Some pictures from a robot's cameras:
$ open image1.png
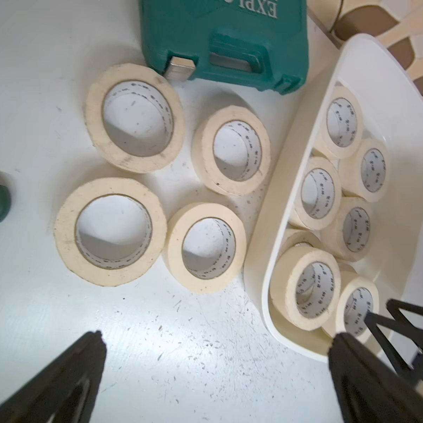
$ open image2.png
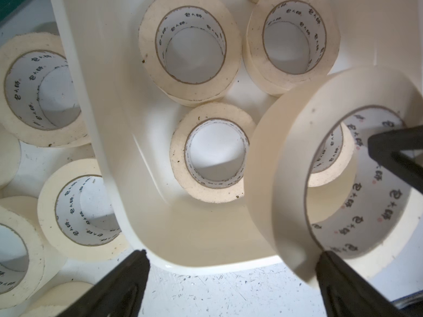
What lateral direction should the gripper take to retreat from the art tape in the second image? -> right
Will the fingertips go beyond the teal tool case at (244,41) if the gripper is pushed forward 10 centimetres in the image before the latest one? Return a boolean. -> false
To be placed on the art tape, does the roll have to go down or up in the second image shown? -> up
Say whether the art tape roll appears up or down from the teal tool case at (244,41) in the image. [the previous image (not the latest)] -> down
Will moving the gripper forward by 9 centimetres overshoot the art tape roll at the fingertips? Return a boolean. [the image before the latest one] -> false
